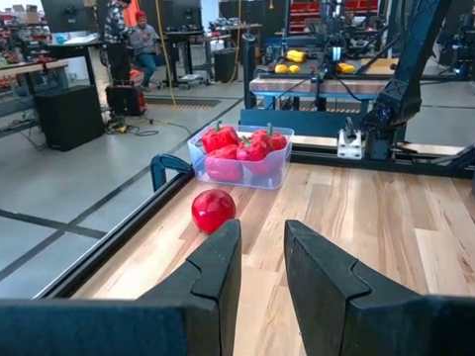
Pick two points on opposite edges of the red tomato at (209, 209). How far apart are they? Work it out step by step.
True span ≈ 6.5 cm
Edge pixels: (194, 221), (229, 196)
Span in the image = √((229 - 194)² + (221 - 196)²) = 43 px
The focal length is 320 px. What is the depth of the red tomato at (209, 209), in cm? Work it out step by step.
Distance = focal length × true span / span in the image = 320 × 6.5 / 43 = 48.4 cm
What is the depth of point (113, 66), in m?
4.069
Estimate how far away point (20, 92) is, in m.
3.445
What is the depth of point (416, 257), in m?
0.424
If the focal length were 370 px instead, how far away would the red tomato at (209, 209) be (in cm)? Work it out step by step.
Distance = focal length × true span / span in the image = 370 × 6.5 / 43 = 55.9 cm
